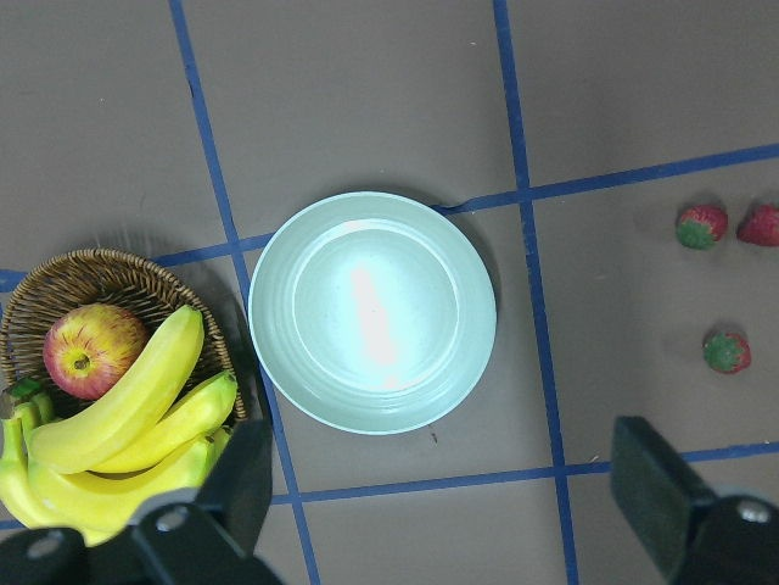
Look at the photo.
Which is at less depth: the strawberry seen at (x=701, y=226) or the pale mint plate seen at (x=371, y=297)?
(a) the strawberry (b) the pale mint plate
(a)
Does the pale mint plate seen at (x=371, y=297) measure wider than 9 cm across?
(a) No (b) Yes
(b)
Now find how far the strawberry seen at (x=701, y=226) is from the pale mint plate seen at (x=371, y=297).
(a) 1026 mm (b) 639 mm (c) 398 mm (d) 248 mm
(d)
